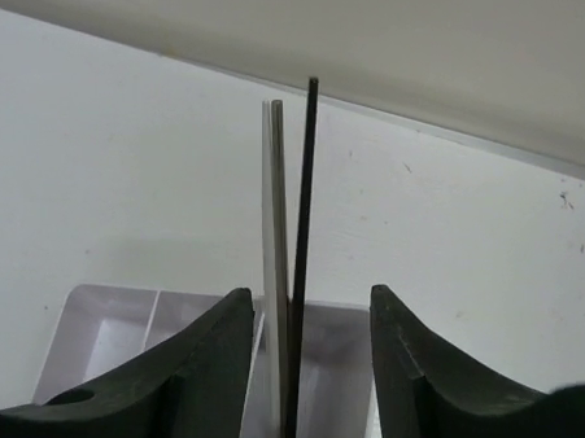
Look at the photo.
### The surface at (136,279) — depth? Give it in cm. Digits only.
33.6

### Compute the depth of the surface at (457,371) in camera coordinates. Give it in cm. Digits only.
8.2

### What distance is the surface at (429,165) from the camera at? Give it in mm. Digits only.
393

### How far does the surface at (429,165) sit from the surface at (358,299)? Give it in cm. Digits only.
12.3

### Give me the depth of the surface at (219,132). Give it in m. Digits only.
0.382

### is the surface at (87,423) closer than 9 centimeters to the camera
Yes.

